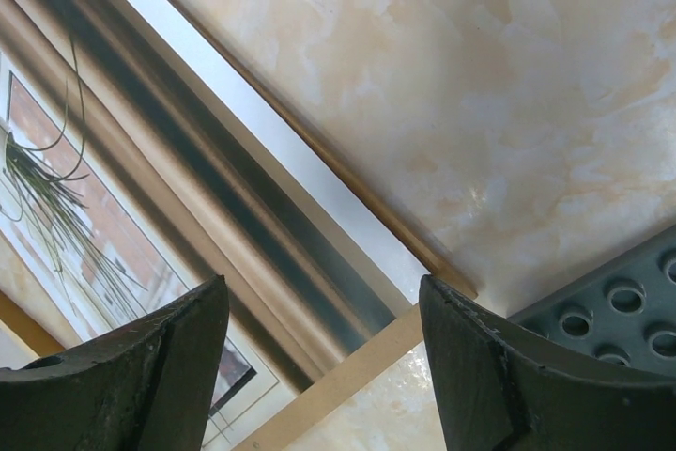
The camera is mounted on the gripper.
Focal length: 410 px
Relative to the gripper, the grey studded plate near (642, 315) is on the right.
